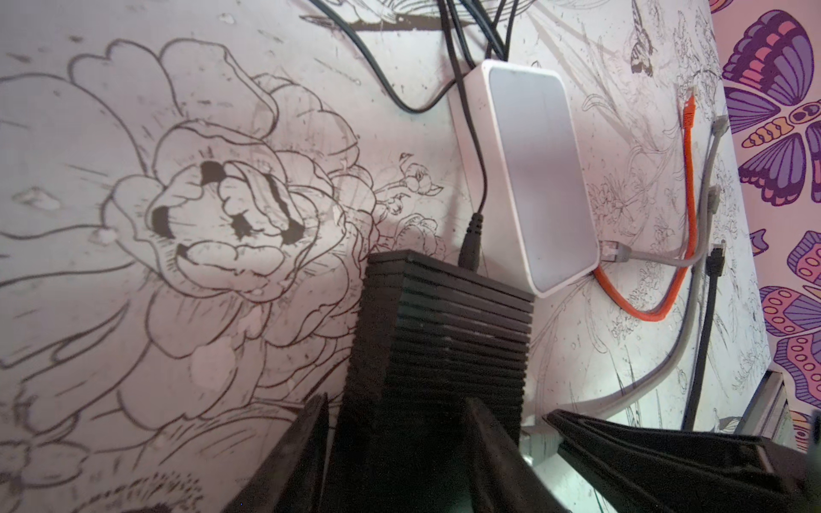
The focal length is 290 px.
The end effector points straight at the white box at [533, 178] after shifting 67 millimetres to the right and 55 millimetres up.
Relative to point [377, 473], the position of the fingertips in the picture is higher.
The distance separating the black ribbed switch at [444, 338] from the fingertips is 30 millimetres.
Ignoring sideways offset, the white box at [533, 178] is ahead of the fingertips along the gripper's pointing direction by 74 millimetres.
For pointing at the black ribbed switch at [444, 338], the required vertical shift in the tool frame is up.
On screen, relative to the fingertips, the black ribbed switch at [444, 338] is higher.
